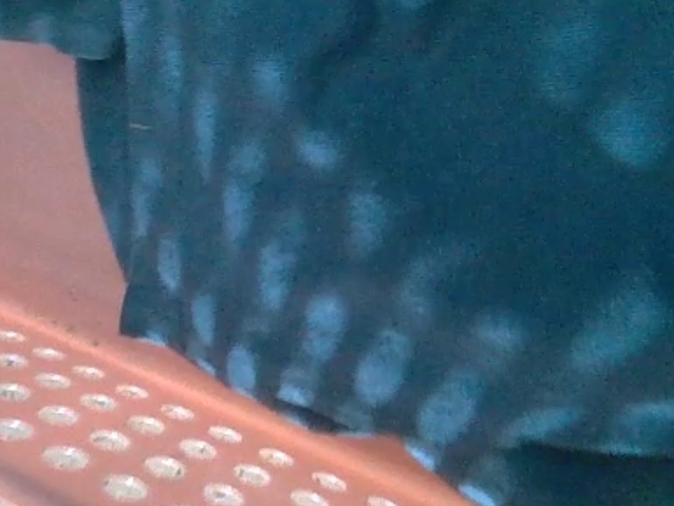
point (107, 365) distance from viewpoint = 7.8 inches
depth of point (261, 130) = 5.4 inches
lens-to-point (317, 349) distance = 5.5 inches
